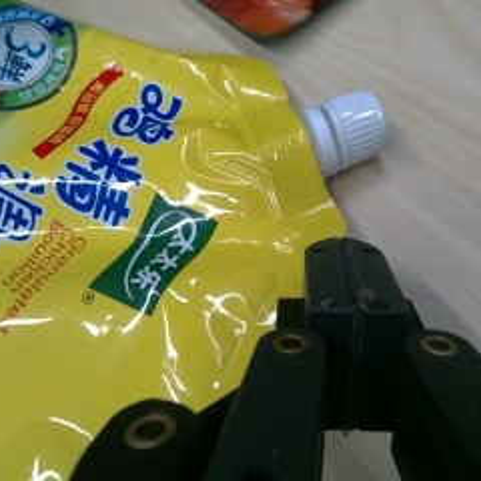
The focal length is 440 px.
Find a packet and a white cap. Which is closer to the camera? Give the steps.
Packet: at (103, 205), depth ≈ 9.9 cm
White cap: at (345, 123), depth ≈ 12.5 cm
Depths: 9.9 < 12.5
Closer to the camera: packet
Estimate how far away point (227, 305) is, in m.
0.092
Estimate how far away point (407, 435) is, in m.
0.070
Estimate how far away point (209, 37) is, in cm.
16.2
